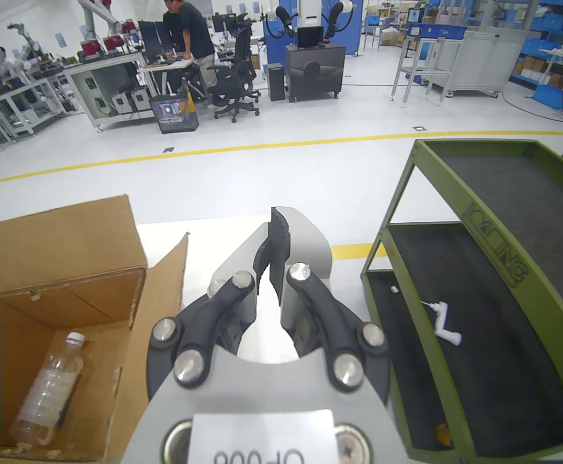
depth from camera for the surface at (x=484, y=79)
No need to be exact. Don't use digits.
Nine feet

What distance separates the surface at (x=292, y=180) from the camera? No need to be exact. Don't use digits.
Six feet

Which of the surface at (x=301, y=230) and the surface at (x=204, y=122) is at the front, depth-wise?
The surface at (x=301, y=230)

Identify the one closer to the camera: the surface at (x=338, y=11) or the surface at (x=62, y=132).
The surface at (x=338, y=11)

the depth at the surface at (x=226, y=201)? No need to be exact. Don't use digits.
Five feet

how far the surface at (x=226, y=201) from the surface at (x=292, y=180)
No need to be exact. Don't use digits.
Two feet

